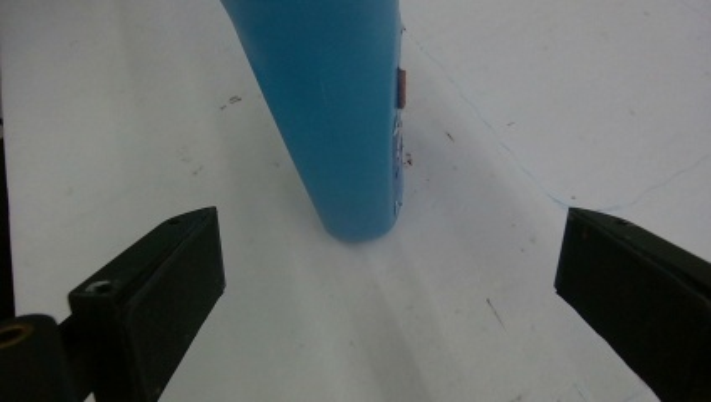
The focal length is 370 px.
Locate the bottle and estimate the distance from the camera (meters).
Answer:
[336,109], 0.109 meters

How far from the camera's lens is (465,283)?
0.188 metres

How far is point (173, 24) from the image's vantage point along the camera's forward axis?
296 millimetres

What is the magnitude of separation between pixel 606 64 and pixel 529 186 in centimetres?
11.0

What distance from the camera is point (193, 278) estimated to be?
0.080m

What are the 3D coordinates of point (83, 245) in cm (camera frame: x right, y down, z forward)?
(-16.4, 2.6, 21.9)

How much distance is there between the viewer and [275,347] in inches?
7.26

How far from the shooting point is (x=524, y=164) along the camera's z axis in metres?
0.213

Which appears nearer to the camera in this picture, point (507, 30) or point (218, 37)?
point (507, 30)

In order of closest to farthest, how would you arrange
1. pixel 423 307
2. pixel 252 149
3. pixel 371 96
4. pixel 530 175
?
pixel 371 96 → pixel 423 307 → pixel 530 175 → pixel 252 149

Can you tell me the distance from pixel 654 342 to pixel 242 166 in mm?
213

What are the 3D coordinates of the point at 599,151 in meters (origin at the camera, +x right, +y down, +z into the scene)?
(0.145, -0.030, 0.213)

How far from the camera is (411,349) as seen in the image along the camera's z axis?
17.8 centimetres

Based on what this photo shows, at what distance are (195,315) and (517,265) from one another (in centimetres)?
16.3

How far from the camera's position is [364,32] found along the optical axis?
0.093 metres

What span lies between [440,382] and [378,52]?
14.9 centimetres

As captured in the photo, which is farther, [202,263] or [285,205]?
[285,205]

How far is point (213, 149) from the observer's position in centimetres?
23.9
